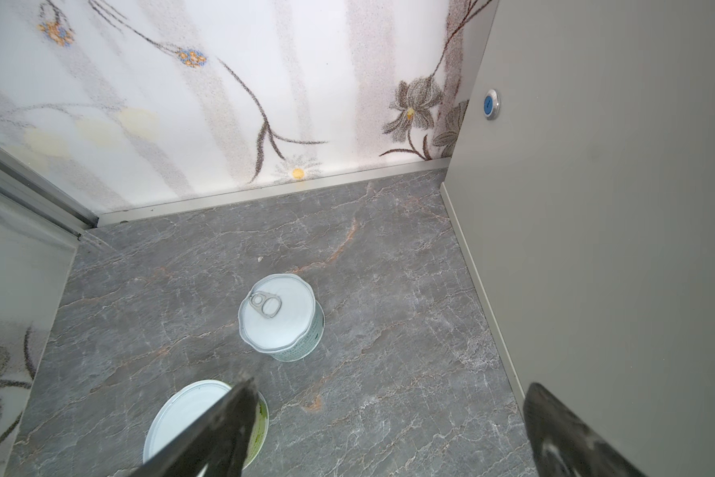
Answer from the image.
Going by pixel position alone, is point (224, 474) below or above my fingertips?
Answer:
In the picture, point (224, 474) is below the fingertips.
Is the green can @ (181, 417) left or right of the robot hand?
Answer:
Left, no doubt.
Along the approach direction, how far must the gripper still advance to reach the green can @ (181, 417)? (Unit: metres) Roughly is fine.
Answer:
0.08m from the fingertips.
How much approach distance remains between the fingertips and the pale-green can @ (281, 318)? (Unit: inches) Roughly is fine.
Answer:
The pale-green can @ (281, 318) is 6in ahead.
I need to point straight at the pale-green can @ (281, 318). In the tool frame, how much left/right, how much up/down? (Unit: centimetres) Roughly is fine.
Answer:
Shift 10cm to the left and 10cm down.
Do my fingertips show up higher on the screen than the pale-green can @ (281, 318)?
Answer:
No.
